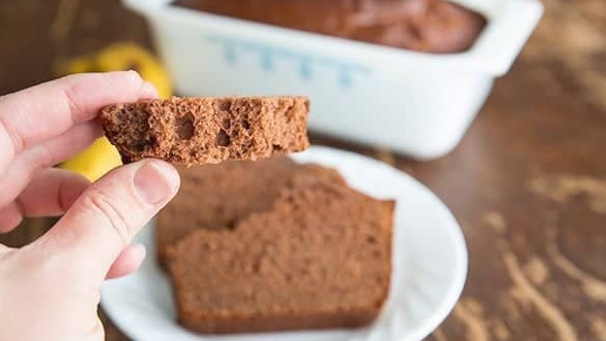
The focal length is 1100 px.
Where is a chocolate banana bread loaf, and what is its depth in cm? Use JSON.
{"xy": [338, 4], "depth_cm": 67.1}
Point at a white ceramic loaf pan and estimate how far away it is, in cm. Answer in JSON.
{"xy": [336, 65], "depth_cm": 65.4}
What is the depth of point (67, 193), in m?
0.529
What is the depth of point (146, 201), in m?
0.447
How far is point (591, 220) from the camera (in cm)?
62.1
